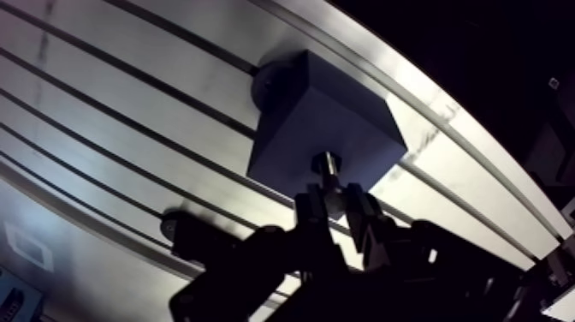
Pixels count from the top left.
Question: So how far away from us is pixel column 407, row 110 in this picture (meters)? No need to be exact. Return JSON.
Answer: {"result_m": 0.25}

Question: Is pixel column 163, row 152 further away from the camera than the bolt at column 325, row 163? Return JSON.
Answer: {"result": true}

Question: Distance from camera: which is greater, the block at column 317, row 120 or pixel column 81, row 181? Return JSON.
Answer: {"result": "pixel column 81, row 181"}

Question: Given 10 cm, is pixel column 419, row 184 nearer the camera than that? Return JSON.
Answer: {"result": false}

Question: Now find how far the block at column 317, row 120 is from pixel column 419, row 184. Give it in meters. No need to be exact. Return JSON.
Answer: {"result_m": 0.17}

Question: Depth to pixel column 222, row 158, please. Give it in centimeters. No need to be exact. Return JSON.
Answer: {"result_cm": 29}

